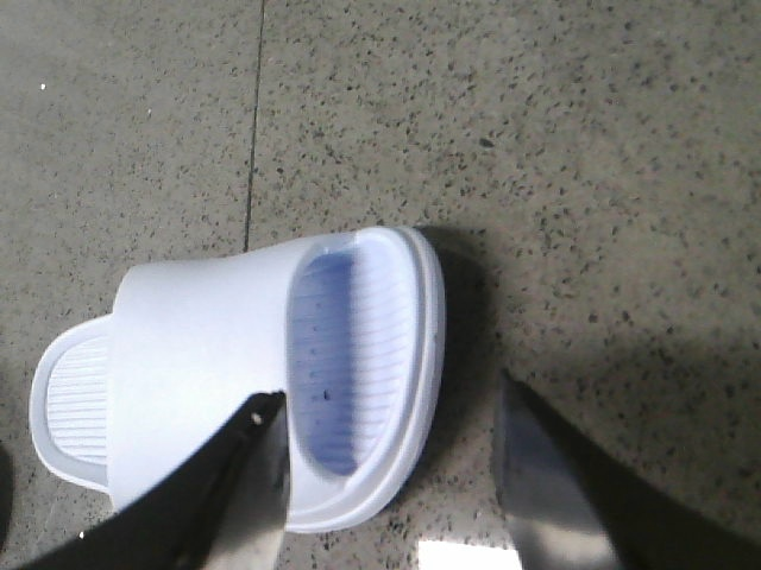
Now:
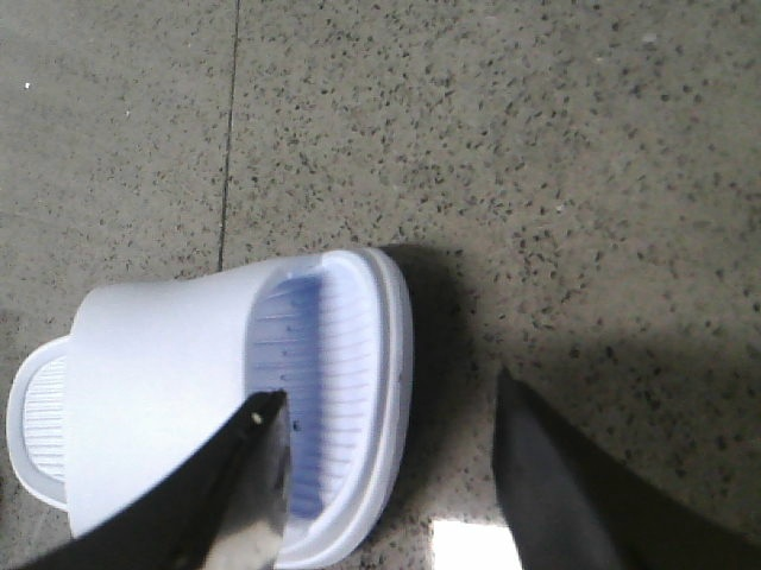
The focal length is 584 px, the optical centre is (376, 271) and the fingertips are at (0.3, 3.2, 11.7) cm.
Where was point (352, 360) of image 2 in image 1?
[385, 330]
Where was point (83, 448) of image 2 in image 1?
[125, 422]
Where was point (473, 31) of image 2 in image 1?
[494, 31]
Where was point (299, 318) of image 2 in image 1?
[329, 295]
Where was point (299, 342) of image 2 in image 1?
[328, 317]
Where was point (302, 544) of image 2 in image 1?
[339, 499]
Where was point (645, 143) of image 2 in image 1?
[656, 128]
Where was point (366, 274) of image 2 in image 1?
[402, 246]
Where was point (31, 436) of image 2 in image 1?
[54, 419]
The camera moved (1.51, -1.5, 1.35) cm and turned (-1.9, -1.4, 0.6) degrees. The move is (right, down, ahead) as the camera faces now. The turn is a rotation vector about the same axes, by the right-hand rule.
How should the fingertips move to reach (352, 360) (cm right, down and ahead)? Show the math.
Same point in image 1: (385, 330)
Lens distortion: small
Without the rotation = (385, 330) rotated by (1.9, 1.4, -0.6) degrees = (400, 310)
Parallax in y = 310 − 360 = -50 px
Pixels from centre = 310 − 271 = 39 px
Depth = (focal length × move down − pixels from centre × move ahead) ÷ parallax = (584 × (-1.5) − 39 × 1.35) ÷ (-50) = (-876 − 52.65) ÷ (-50) = -928.65 ÷ (-50) = 18.6 cm
Right of the camera = (x − centre x) × depth ÷ focal length = (352 − 376) × 18.6 ÷ 584 = -0.8 cm
Down from the camera = (y − centre y) × depth ÷ focal length = (360 − 271) × 18.6 ÷ 584 = 2.8 cm
From the fingertips = (right, down, depth) − fingertips = (-0.8, 2.8, 18.6) − (0.3, 3.2, 11.7) = (-1.1, -0.4, 6.9) cm
Between the fingers? no
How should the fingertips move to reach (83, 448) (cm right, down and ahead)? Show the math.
Same point in image 1: (125, 422)
Lens distortion: small
Without the rotation = (125, 422) rotated by (1.9, 1.4, -0.6) degrees = (145, 403)
Parallax in x = 145 − 83 = 62 px
Pixels from centre = 145 − 376 = -231 px
Depth = (focal length × move right − pixels from centre × move ahead) ÷ parallax = (584 × 1.51 − (-231) × 1.35) ÷ 62 = (881.84 − (-311.85)) ÷ 62 = 1193.69 ÷ 62 = 19.3 cm
Right of the camera = (x − centre x) × depth ÷ focal length = (83 − 376) × 19.3 ÷ 584 = -9.7 cm
Down from the camera = (y − centre y) × depth ÷ focal length = (448 − 271) × 19.3 ÷ 584 = 5.8 cm
From the fingertips = (right, down, depth) − fingertips = (-9.7, 5.8, 19.3) − (0.3, 3.2, 11.7) = (-10.0, 2.6, 7.6) cm
Between the fingers? no
